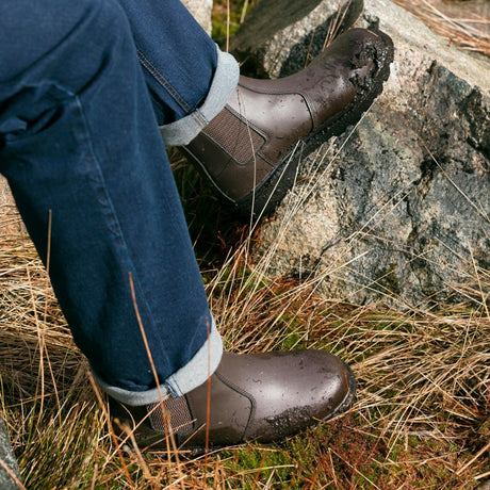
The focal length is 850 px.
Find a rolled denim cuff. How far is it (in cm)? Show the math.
Location: (177, 378)
Edge pixels: (118, 401), (222, 354)
Size in the image = sqrt((222 - 118)**2 + (401 - 354)**2) = 114 px
True size ~ 11.8 cm
Depth = focal length * true size / size in the image = 850 * 11.8 / 114 = 88.0 cm
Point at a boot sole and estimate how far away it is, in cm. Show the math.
Location: (311, 143)
Edge pixels: (245, 215), (392, 43)
Size in the image = sqrt((392 - 245)**2 + (215 - 43)**2) = 226 px
True size ~ 32.3 cm
Depth = focal length * true size / size in the image = 850 * 32.3 / 226 = 121.5 cm
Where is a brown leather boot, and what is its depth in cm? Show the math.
Location: (247, 402)
Edge pixels: (113, 417), (354, 378)
Size in the image = sqrt((354 - 113)**2 + (417 - 378)**2) = 244 px
True size ~ 28.9 cm
Depth = focal length * true size / size in the image = 850 * 28.9 / 244 = 100.7 cm
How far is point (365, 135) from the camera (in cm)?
125.4
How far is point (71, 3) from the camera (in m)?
0.718
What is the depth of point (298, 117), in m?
1.182
